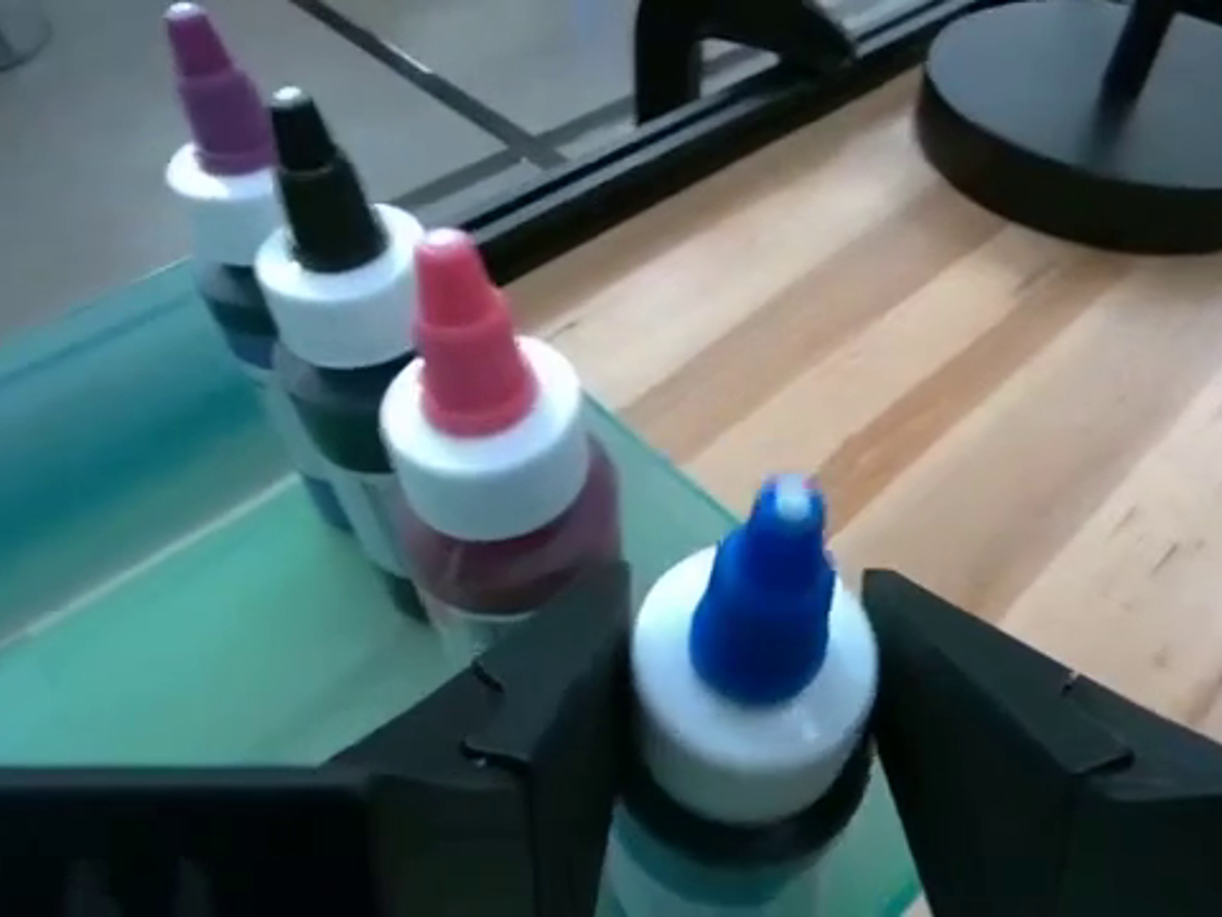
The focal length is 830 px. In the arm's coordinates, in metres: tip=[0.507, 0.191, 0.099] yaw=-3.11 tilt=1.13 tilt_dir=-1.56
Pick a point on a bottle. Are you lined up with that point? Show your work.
Bottle: pixel (507, 475)
Going straight down, the gripper lands at: (720, 841)
Offset right in the picture ~ -0.034 m
Offset up in the picture ~ 0.009 m
Picture right, in the arm's axes = (cos(yaw), sin(yaw)) = (cos(-3.11), sin(-3.11)) = (-1.000, -0.032)
Picture up, in the arm's axes = (-sin(yaw), cos(yaw)) = (0.032, -1.000)
Move = offset right * picture right + offset up * picture up = -0.034 * (-1.000, -0.032) + 0.009 * (0.032, -1.000) = (0.034, -0.008) m
Goal = tip + move = (0.507, 0.191) + (0.034, -0.008) = (0.541, 0.183) m
Distance to move = sqrt(0.034**2 + (-0.008)**2) = 0.035 m
Lined up (within 0.02 m)? 0.035 >= 0.02, so no
